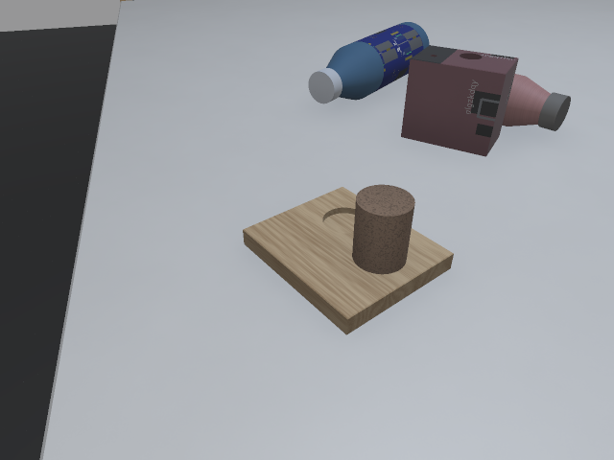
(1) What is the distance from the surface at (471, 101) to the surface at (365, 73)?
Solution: 12.1 centimeters.
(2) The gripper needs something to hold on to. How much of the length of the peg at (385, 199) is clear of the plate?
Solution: 3.8 centimeters.
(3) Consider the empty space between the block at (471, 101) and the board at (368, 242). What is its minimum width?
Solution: 11.8 centimeters.
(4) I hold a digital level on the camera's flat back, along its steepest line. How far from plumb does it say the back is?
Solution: 36 degrees.
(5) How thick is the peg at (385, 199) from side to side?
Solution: 3.0 centimeters.
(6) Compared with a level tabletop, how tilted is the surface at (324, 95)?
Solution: 90 degrees.
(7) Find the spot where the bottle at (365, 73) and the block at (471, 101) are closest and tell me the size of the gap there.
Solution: 5.3 centimeters.
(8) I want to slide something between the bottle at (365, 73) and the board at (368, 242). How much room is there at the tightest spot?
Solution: 14.4 centimeters.
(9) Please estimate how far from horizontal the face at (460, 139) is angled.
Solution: 90 degrees.
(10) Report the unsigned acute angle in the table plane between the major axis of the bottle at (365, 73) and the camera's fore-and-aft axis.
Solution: 38 degrees.
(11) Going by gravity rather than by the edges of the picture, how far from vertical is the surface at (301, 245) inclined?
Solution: 90 degrees.
